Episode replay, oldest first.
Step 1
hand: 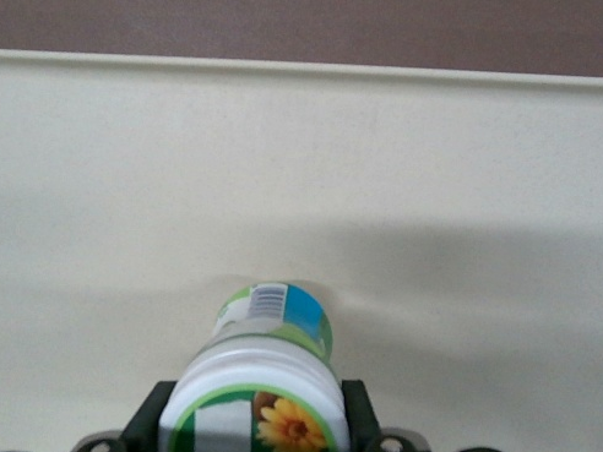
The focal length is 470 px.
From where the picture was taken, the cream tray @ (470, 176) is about 216 mm away.
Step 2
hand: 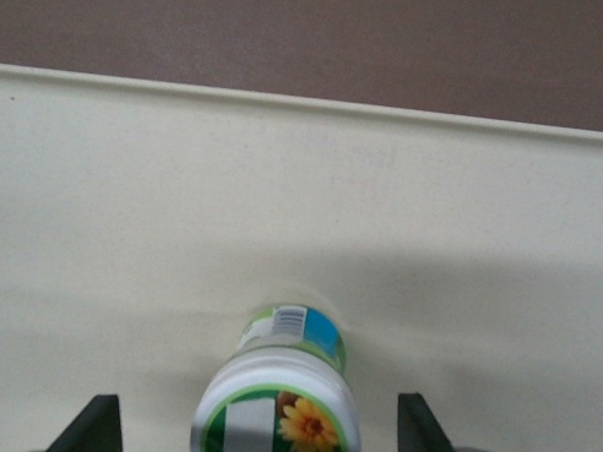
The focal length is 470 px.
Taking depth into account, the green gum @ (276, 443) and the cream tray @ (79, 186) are 157 mm apart.
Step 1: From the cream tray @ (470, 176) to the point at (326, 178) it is 66 mm.
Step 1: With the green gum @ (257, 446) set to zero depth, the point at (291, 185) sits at 97 mm.
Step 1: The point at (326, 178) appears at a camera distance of 221 mm.
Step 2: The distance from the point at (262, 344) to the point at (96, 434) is 64 mm.
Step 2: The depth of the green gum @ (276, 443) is 148 mm.
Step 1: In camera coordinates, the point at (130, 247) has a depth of 233 mm.
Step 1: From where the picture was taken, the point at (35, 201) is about 233 mm away.
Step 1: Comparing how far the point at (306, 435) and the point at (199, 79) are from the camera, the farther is the point at (199, 79).
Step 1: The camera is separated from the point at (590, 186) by 213 mm.
